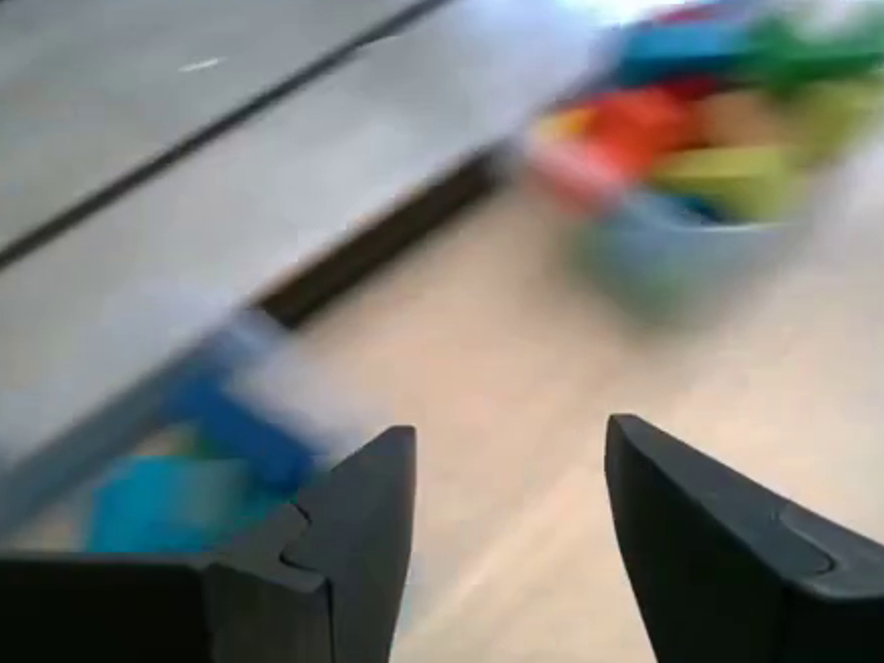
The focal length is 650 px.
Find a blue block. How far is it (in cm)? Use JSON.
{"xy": [675, 49], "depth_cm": 30.8}
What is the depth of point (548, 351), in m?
0.31
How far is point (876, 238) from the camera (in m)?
0.33
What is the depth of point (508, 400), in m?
0.30
